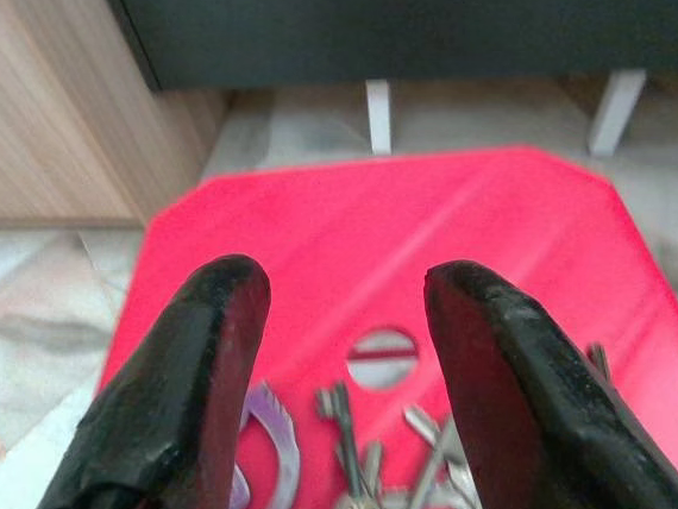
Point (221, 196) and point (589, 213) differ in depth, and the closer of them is point (589, 213).
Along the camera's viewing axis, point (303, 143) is 40.0 inches out.
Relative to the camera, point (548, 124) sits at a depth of 37.5 inches.
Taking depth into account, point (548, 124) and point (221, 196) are 33.8 inches apart.
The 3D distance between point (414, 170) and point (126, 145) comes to 23.8 inches.
